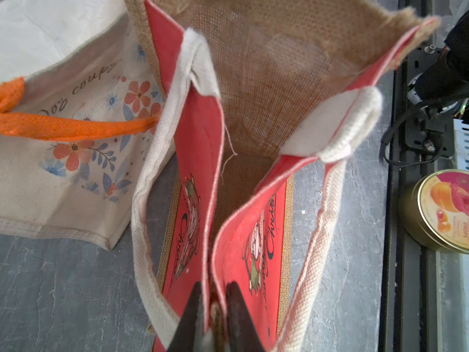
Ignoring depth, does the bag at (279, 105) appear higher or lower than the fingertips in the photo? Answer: Higher
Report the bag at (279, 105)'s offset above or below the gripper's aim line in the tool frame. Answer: Up: 59 mm
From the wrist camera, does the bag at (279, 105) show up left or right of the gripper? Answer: Right
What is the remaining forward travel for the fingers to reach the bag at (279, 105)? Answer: 130 mm
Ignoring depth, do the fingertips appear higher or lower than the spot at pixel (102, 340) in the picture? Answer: Higher
